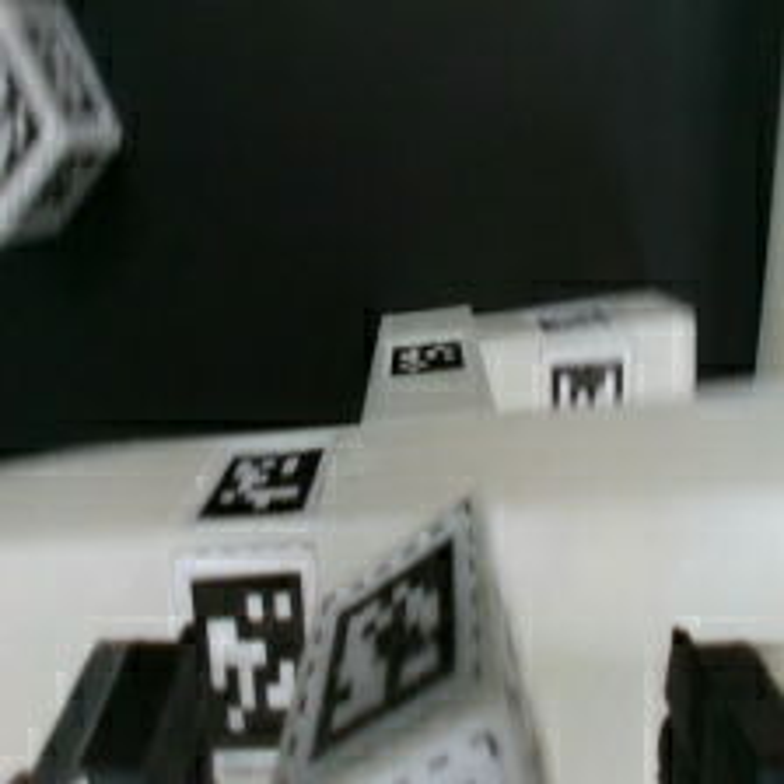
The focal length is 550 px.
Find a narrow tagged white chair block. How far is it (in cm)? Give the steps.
Position in the image: (425, 362)
Edges: (371, 367), (482, 357)
Size in pixels = √((482 - 371)² + (367 - 357)²) = 111 px
Actual size ≈ 3.1 cm
Distance from the camera = focal length · actual size / size in pixels = 550 · 3.1 / 111 = 15.4 cm
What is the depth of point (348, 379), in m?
0.191
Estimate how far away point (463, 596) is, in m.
0.071
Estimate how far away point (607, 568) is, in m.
0.089
